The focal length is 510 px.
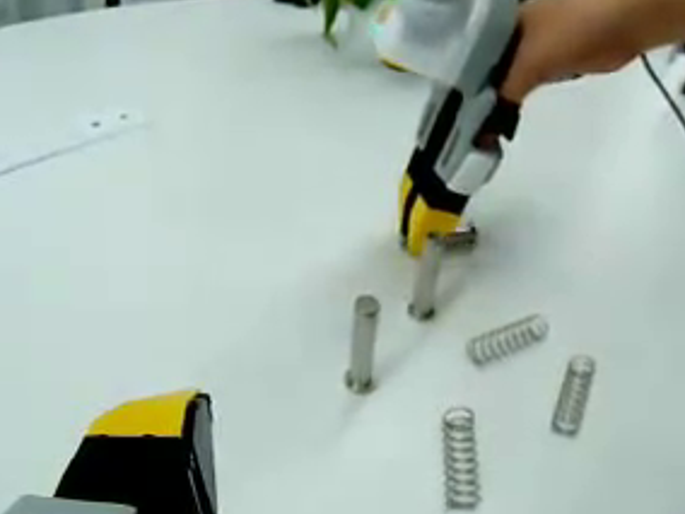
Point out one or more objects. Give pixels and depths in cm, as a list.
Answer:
- pins [360,341]: 24.7 cm

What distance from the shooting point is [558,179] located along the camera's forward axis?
0.490m

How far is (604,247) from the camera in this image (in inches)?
15.38

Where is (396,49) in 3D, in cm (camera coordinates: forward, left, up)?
(27.3, -2.8, 11.8)

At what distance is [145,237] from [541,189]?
36.1cm

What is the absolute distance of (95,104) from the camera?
1.745 feet

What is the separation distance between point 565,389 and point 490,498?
3.28 inches

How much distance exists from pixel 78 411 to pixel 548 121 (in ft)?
2.073

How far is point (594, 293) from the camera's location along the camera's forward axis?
1.127 ft

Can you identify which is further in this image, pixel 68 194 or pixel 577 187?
pixel 577 187

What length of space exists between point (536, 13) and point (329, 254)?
0.213 m

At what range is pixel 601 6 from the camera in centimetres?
22.9

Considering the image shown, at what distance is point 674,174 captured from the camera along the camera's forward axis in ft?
1.730

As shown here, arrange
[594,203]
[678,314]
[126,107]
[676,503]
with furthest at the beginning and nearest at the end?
[126,107] → [594,203] → [678,314] → [676,503]

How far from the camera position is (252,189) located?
0.425m

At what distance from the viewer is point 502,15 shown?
0.252 meters

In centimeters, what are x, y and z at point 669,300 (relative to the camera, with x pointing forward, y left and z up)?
(33.5, -24.6, -4.3)

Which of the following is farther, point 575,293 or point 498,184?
point 498,184
